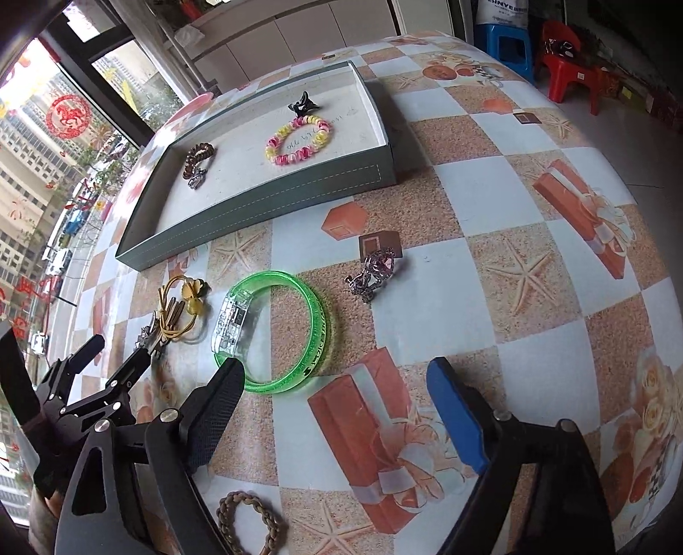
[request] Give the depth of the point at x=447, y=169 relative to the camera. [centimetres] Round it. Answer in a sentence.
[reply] From the viewpoint of this photo, the point at x=447, y=169 is 16 cm away.
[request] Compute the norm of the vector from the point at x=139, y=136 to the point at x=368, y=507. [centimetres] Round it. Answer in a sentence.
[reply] From the point at x=139, y=136 to the point at x=368, y=507 it is 148 cm.
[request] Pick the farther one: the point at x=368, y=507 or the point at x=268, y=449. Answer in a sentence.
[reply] As for the point at x=368, y=507 and the point at x=268, y=449, the farther away is the point at x=268, y=449.
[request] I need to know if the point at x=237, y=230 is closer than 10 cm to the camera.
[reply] no
